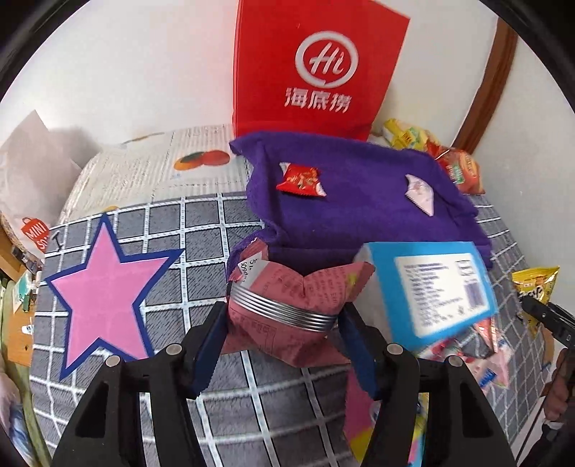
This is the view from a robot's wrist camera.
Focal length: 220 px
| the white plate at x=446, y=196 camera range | No white plate visible. |
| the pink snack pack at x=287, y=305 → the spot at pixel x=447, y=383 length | 7.7 cm. |
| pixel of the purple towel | x=359, y=215 |
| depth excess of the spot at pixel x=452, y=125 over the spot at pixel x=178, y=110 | 14.3 cm. |
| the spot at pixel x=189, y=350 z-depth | 7.3 cm. |
